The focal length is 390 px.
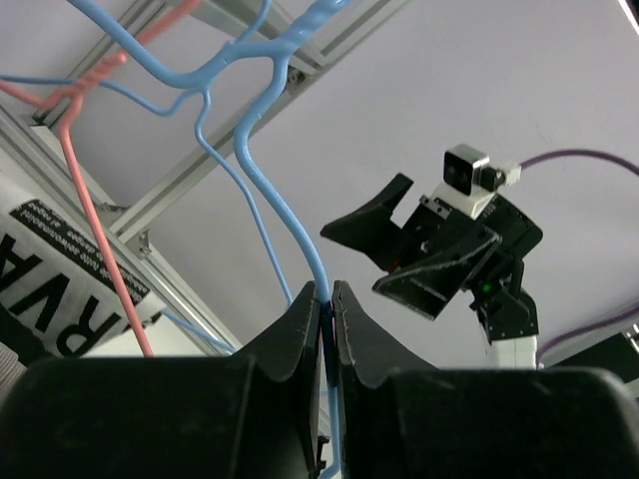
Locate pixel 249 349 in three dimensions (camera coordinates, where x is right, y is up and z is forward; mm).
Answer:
(-16, -23, 83)

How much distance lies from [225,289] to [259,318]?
0.10 meters

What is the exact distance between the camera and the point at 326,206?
776 mm

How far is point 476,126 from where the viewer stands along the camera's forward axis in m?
0.70

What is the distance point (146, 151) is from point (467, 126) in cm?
62.1

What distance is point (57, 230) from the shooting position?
10.42 inches

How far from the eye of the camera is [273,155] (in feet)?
2.47

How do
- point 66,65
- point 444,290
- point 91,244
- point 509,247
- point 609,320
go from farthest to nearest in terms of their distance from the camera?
point 609,320
point 66,65
point 509,247
point 444,290
point 91,244

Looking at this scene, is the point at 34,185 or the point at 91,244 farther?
the point at 34,185

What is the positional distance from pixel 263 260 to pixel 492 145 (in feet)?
1.65

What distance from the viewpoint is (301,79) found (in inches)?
21.20

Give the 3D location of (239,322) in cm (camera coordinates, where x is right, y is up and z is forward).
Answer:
(-19.5, -18.8, 88.7)

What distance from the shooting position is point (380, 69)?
68.4 cm

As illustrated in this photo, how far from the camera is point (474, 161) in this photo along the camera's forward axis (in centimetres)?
37.5

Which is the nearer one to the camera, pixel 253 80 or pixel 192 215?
pixel 253 80

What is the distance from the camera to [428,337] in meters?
0.86

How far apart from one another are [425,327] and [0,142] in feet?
2.81
